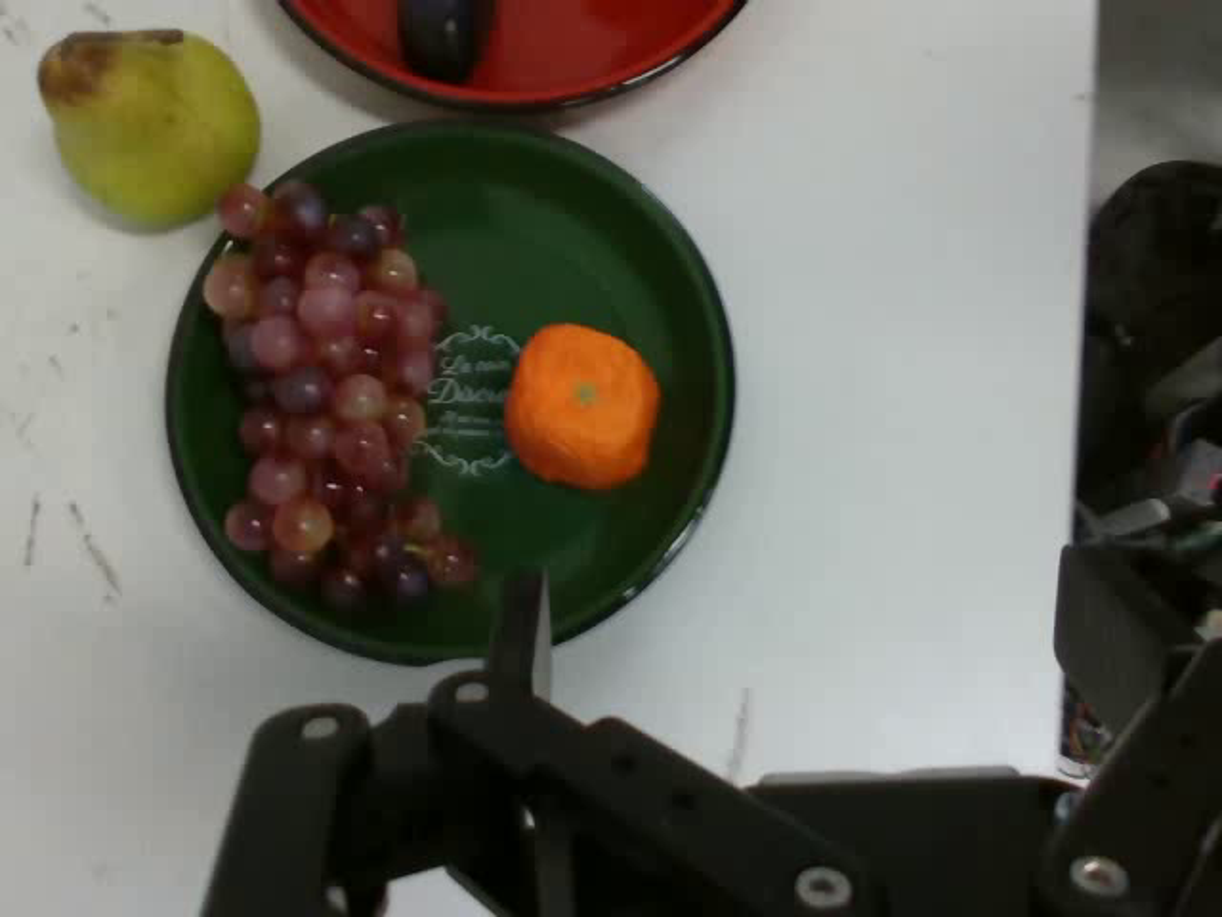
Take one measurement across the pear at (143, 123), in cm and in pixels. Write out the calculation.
Actual size ~ 7.4 cm
Edges: (60, 151), (249, 90)
Apparent size = sqrt((249 - 60)**2 + (151 - 90)**2) = 199 px
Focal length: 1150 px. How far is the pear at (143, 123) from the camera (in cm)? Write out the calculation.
Depth = focal length * actual size / apparent size = 1150 * 7.4 / 199 = 42.8 cm
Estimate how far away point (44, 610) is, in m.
0.44
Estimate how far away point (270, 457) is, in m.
0.41
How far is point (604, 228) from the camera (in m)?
0.46
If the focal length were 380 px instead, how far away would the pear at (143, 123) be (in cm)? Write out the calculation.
Depth = focal length * actual size / apparent size = 380 * 7.4 / 199 = 14.1 cm
